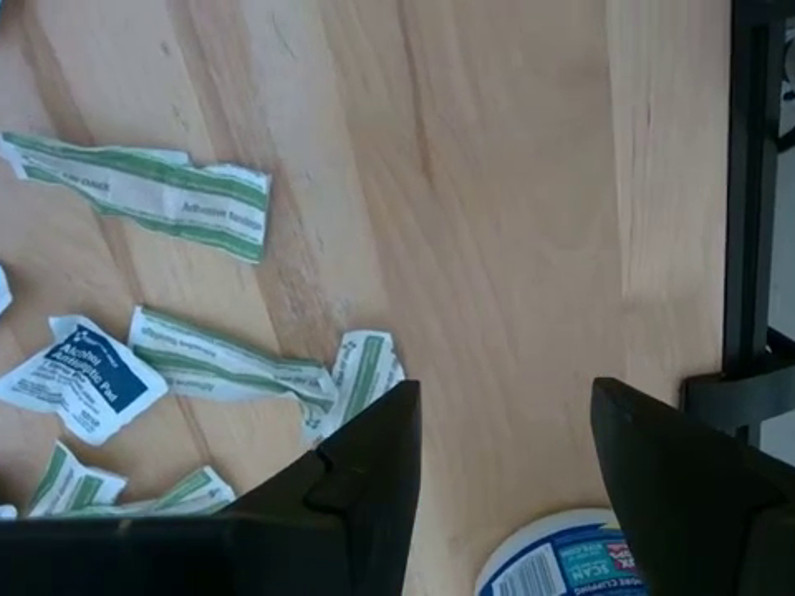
Q1. in the photo, which way should the gripper shift sideways to get out of the way of the dark blue label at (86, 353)?
A1. right

Q2. Is 20 cm of forward travel too little to carry the fingertips to the point where they line up with the dark blue label? Reply YES or NO.
A2. NO

